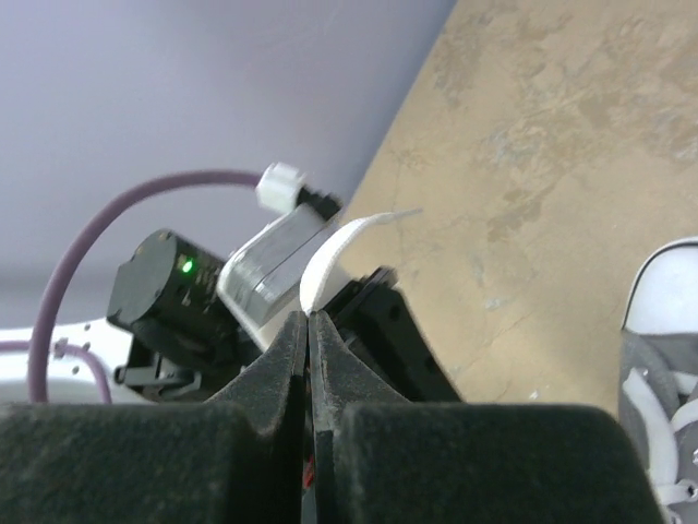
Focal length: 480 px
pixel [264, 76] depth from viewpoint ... 63.1 cm
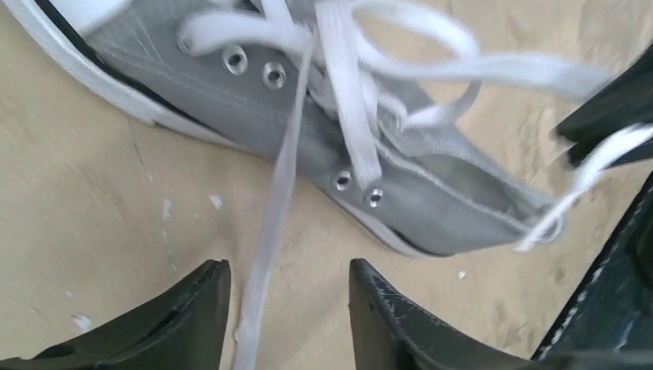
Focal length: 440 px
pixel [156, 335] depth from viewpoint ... 8.0 cm
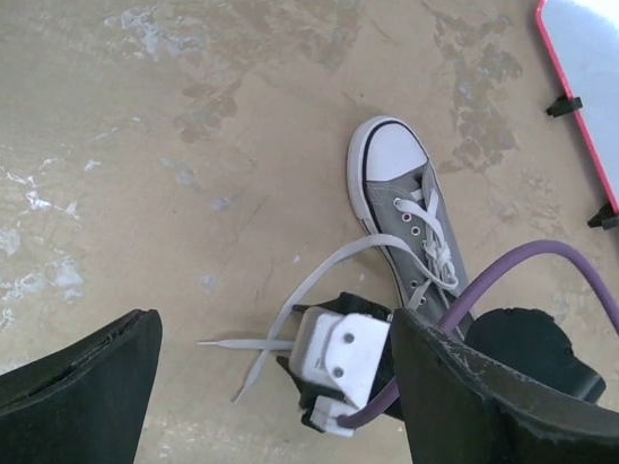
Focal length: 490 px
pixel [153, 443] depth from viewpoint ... 39.8 cm
